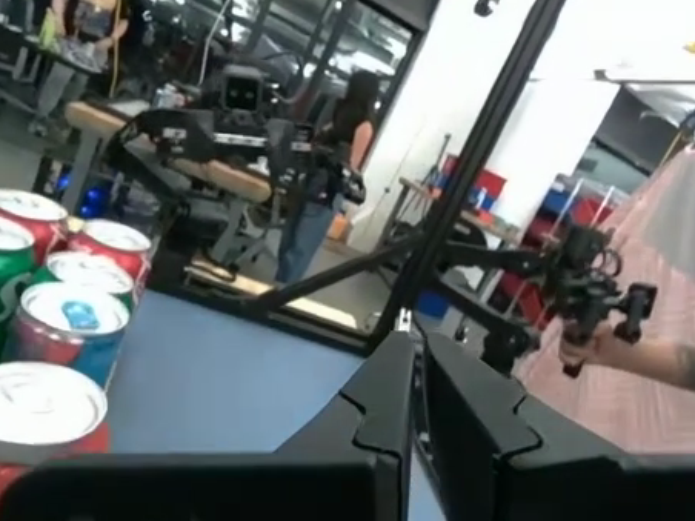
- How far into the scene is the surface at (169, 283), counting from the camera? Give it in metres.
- approximately 0.765 metres
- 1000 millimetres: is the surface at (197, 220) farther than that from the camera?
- no
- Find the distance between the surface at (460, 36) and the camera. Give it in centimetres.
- approximately 372.2 centimetres
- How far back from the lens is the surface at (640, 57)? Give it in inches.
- approximately 122.2 inches
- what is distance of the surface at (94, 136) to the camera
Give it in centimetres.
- approximately 184.6 centimetres
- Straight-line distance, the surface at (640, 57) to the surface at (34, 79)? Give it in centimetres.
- approximately 418.1 centimetres
